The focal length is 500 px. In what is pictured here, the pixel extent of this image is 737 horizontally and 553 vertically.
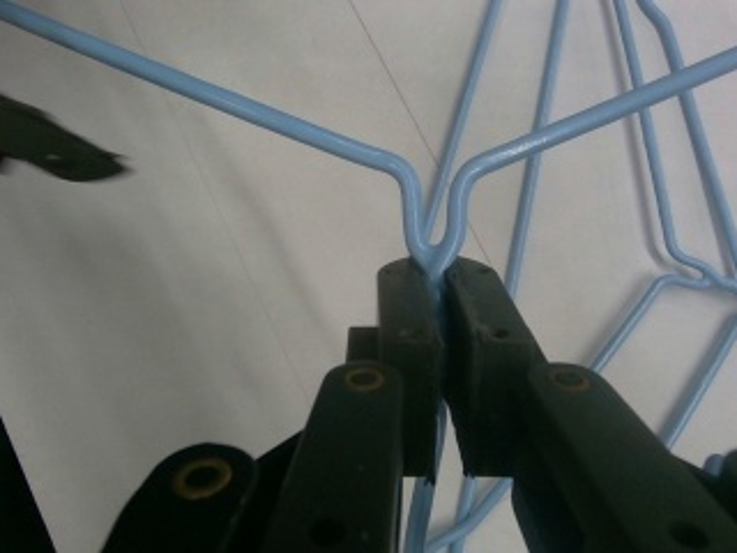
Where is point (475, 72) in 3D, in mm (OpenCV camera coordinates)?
(47, -89, 216)

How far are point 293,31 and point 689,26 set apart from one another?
18.1cm

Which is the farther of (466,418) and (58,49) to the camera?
(58,49)

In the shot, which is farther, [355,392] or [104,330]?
[104,330]

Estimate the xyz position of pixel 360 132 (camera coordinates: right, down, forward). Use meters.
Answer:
(-0.003, -0.062, 0.215)

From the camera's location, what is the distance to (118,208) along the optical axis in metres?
0.21

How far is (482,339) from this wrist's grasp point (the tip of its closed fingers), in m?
0.04

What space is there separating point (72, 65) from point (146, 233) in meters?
0.08

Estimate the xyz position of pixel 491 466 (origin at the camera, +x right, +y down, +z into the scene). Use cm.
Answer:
(1.9, 2.9, 7.5)

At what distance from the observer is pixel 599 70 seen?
0.22m

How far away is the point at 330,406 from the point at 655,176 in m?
0.21

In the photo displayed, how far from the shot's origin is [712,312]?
0.678ft

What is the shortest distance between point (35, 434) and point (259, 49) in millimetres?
180

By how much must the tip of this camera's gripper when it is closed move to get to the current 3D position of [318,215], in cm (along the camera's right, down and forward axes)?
(-3.3, -3.2, 9.8)

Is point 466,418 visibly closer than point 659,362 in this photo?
Yes

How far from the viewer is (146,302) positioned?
0.670 ft

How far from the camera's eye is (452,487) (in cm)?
19.7

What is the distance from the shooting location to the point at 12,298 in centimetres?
20.4

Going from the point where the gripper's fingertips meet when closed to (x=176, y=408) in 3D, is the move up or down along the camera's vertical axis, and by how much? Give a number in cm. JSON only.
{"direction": "down", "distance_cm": 4.6}

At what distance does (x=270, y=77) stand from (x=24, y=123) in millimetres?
139

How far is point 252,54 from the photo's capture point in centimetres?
21.8

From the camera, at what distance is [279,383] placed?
0.20 m

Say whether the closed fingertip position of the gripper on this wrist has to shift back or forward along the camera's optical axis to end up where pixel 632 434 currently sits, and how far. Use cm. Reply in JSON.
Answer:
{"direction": "back", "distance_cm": 5.5}

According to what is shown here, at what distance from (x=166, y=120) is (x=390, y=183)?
0.321ft

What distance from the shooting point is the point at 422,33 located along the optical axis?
0.22m
